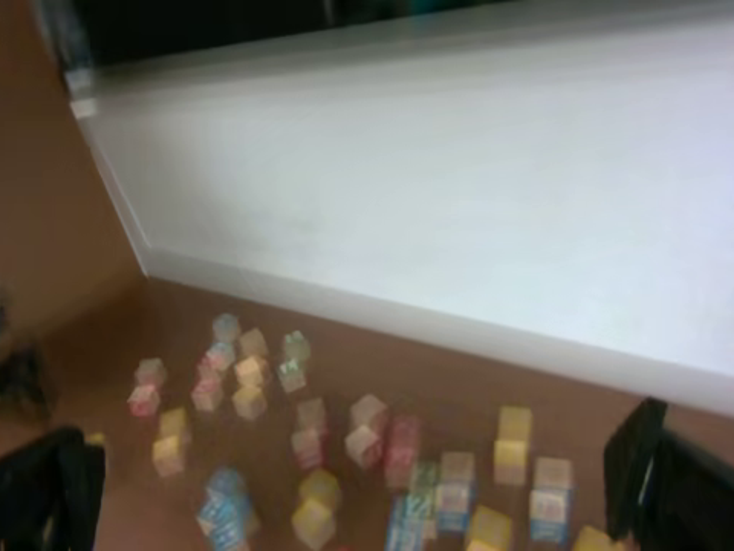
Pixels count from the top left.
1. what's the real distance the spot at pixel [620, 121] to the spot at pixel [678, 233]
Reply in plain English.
A string stretched from the spot at pixel [620, 121] to the spot at pixel [678, 233] would measure 127 millimeters.
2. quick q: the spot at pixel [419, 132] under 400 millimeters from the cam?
No
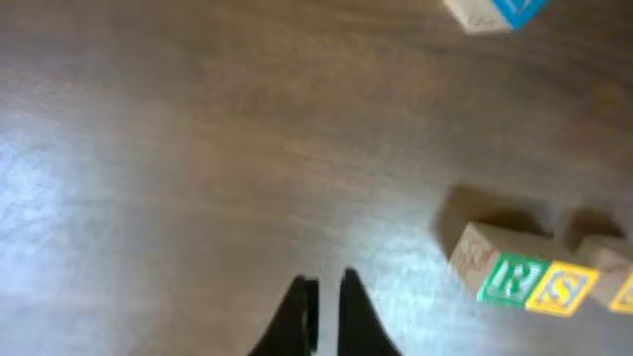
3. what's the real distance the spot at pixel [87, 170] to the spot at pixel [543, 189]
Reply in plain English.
A string stretched from the spot at pixel [87, 170] to the spot at pixel [543, 189] would measure 246 millimeters.
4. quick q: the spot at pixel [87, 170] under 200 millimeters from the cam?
Yes
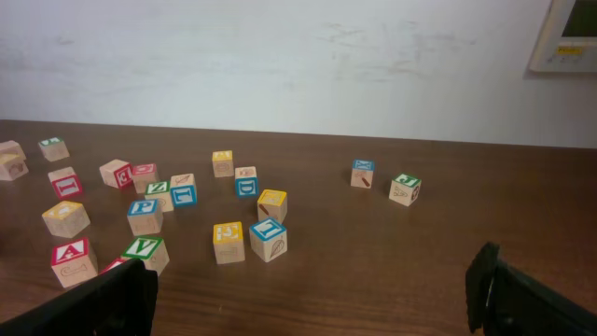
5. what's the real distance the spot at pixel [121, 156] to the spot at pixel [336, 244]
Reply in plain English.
A string stretched from the spot at pixel [121, 156] to the spot at pixel [336, 244] would measure 422 millimeters.
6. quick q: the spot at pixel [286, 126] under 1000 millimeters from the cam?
Yes
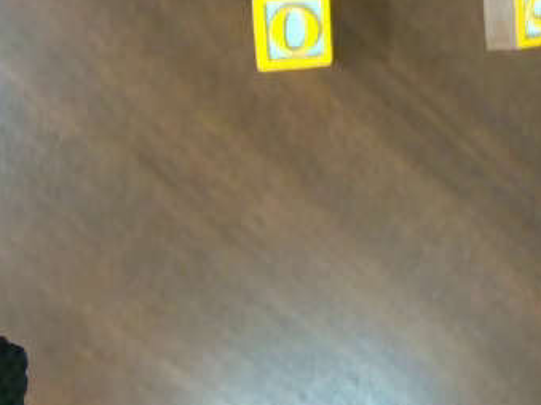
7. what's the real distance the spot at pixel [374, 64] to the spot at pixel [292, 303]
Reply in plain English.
A string stretched from the spot at pixel [374, 64] to the spot at pixel [292, 303] would measure 127 millimeters.
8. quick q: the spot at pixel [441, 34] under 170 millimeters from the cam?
No
